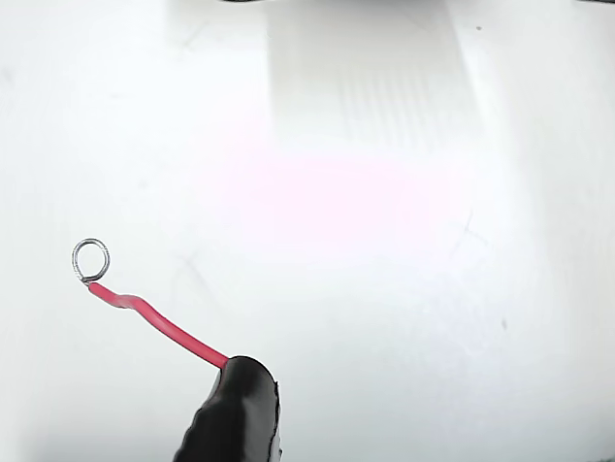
**Would you say the spot at (338,292) sits under 0.51 metres away from the camera? Return a boolean.**
true

**Need the farther of the spot at (474,226) and the spot at (210,49) from the camera.**
spot at (210,49)

**From the camera, how far is the spot at (513,321) (metres)? Digits only.**
0.243

**Would you say the spot at (155,20) sits under 0.7 metres away from the camera? Return a boolean.**
true

**What depth does the camera see the spot at (528,184) at (metres)? Digits only.**
0.266

**Give me the depth of the spot at (371,89). In metres, please. Digits only.**
0.291

**dist the spot at (528,184) to the spot at (474,226) (metres)? Digits only.**
0.031

